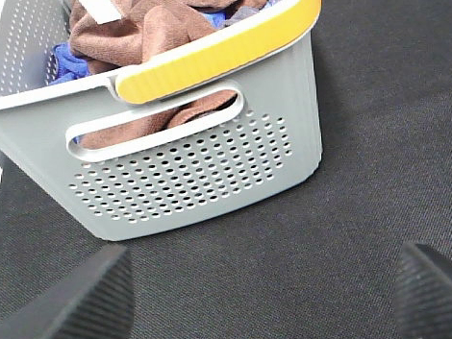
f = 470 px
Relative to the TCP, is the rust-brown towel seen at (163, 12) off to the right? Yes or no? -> no
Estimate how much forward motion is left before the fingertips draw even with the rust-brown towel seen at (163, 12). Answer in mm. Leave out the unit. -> 329
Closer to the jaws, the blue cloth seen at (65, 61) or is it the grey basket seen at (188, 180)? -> grey basket
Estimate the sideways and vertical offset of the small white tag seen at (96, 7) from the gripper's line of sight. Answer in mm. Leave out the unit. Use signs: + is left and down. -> [133, -46]
